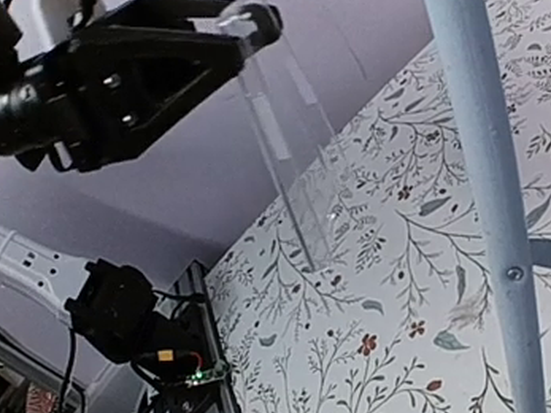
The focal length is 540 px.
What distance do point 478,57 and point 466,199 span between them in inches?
13.15

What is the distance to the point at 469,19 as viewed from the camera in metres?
0.107

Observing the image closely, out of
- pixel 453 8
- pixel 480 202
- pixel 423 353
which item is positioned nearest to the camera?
pixel 453 8

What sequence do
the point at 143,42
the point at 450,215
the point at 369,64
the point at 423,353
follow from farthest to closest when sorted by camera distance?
the point at 369,64
the point at 450,215
the point at 423,353
the point at 143,42

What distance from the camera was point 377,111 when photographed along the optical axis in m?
0.670

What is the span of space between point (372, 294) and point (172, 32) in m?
0.284

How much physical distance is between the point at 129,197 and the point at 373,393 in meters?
0.505

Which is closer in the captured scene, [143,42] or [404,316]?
[143,42]

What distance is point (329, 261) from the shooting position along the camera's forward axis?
51.7cm

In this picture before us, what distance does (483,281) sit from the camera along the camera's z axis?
350 mm

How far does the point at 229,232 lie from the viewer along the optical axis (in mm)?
801

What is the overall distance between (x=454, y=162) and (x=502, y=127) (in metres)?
0.368

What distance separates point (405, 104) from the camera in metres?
0.625

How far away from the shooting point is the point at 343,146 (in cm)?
67.0

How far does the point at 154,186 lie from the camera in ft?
2.491

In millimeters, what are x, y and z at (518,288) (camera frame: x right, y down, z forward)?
(71, 23, 146)

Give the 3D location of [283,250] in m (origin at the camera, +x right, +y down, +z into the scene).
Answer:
(0.009, 0.049, 0.609)

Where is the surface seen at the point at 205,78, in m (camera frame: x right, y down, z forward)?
(-0.032, -0.056, 0.235)

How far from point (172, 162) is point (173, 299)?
0.189 m

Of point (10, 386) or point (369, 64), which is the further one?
point (10, 386)

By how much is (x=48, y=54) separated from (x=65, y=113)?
0.031 meters

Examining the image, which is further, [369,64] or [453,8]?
[369,64]

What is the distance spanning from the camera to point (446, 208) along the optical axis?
17.17 inches
